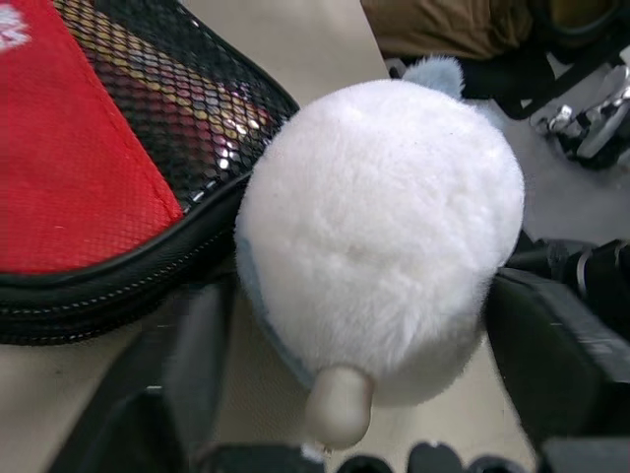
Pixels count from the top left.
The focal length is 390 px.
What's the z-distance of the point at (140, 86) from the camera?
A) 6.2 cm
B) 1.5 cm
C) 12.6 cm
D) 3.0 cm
C
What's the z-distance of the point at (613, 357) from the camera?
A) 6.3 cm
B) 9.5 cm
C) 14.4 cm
A
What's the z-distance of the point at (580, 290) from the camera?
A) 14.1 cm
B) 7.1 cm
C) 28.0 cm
C
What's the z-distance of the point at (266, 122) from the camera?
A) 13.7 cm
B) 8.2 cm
A
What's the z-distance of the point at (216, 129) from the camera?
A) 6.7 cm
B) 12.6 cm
B
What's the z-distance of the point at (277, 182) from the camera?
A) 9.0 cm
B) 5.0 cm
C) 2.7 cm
A
